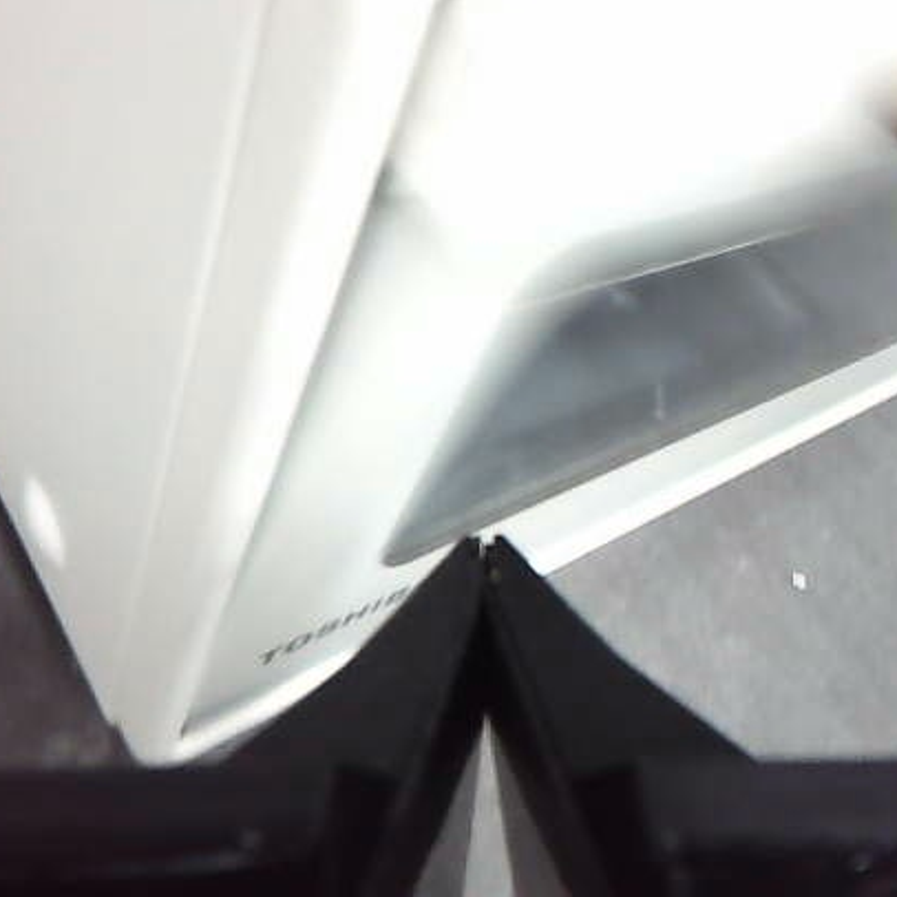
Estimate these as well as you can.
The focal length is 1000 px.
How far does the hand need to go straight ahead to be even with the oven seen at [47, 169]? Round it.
0.03 meters.
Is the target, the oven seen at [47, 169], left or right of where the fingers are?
Left.
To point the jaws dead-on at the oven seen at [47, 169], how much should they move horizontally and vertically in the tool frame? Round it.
Left: 0.06 meters, up: 0.05 meters.
